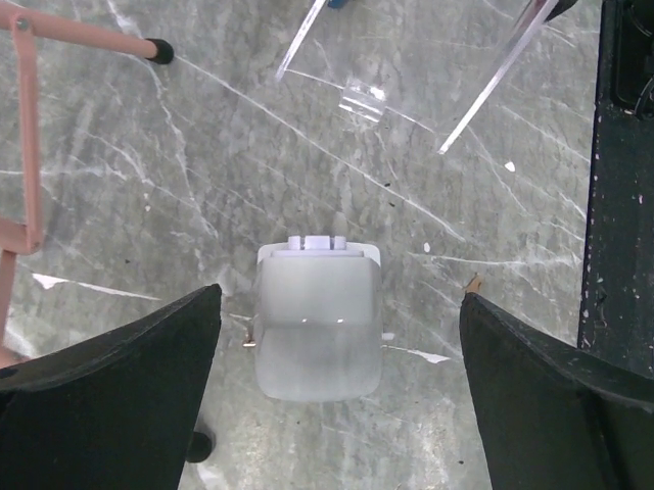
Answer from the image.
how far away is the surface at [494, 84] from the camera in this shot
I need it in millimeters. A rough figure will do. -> 391 mm
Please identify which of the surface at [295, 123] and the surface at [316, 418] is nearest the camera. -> the surface at [316, 418]
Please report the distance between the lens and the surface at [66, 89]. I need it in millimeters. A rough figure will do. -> 387 mm
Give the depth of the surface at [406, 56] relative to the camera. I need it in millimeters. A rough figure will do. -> 398 mm
